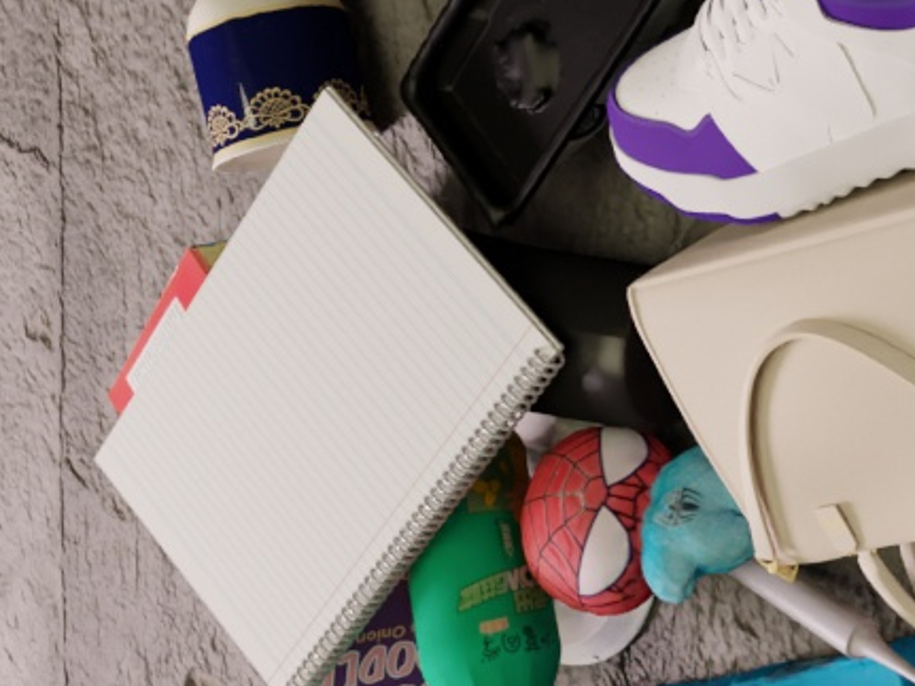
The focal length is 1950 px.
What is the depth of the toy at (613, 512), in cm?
88.9
